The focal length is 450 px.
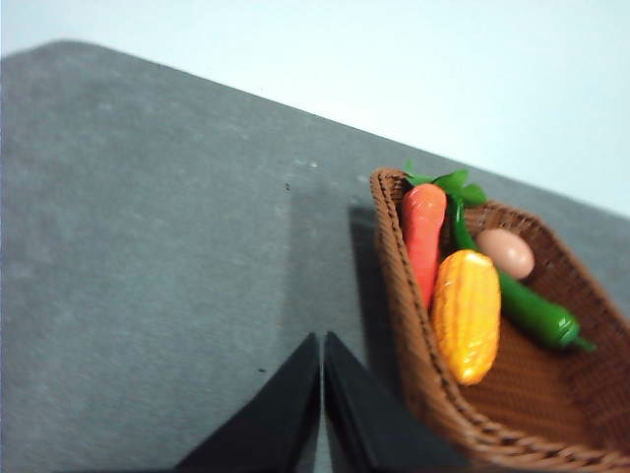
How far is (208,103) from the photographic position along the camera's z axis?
617 millimetres

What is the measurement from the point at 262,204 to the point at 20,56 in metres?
0.375

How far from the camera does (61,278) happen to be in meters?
0.283

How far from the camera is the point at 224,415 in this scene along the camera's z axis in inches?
9.55

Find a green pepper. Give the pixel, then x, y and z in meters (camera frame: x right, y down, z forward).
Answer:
(535, 313), at (0.172, 0.062, 0.363)

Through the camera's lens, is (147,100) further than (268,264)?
Yes

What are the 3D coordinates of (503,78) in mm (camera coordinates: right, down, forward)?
(287, -252, 712)

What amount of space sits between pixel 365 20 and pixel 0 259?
1.883 feet

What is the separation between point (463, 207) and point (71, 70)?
0.499m

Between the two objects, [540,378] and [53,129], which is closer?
[540,378]

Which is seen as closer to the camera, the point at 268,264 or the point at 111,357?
the point at 111,357

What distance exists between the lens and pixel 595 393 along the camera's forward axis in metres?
0.322

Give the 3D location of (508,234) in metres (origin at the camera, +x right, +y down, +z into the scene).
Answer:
(0.184, -0.003, 0.444)

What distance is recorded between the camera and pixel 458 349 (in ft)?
0.896

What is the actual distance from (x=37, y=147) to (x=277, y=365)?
0.965 ft

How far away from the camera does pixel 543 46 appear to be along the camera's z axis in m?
0.688

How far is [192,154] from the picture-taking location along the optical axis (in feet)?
1.573

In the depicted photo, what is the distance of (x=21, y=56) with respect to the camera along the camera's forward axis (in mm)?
545
